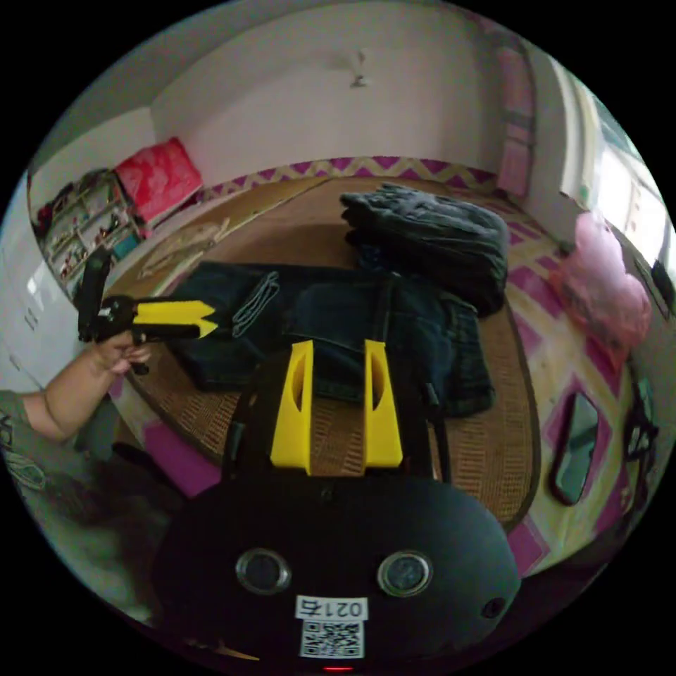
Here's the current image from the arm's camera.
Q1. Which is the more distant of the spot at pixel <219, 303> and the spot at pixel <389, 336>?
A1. The spot at pixel <219, 303>.

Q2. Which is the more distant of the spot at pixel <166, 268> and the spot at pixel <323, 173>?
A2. The spot at pixel <323, 173>.

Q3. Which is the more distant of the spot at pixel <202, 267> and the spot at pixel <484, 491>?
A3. The spot at pixel <202, 267>.

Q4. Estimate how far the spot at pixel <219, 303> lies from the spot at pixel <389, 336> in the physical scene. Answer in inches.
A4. 16.3 inches.

